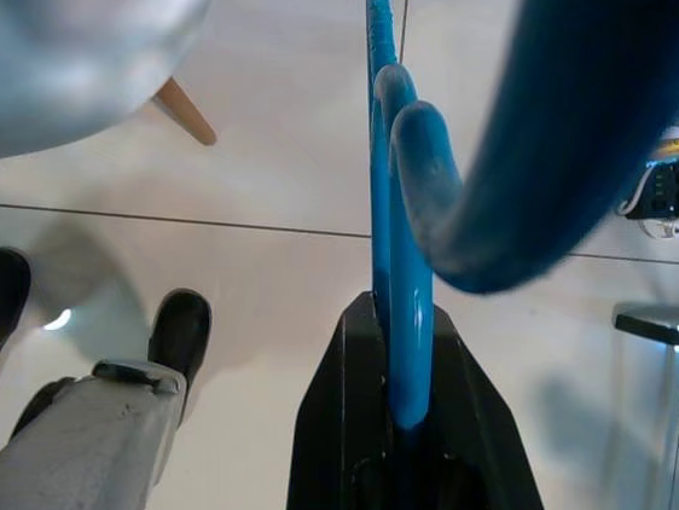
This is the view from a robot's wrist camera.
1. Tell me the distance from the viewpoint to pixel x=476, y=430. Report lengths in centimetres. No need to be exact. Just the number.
6
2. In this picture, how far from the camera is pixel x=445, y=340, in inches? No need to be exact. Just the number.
3
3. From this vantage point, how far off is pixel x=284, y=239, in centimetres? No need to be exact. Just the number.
66
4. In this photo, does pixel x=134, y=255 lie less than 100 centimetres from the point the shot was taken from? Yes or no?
Yes
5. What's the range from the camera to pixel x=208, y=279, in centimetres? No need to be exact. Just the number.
65
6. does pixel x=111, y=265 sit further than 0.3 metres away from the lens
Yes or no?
Yes
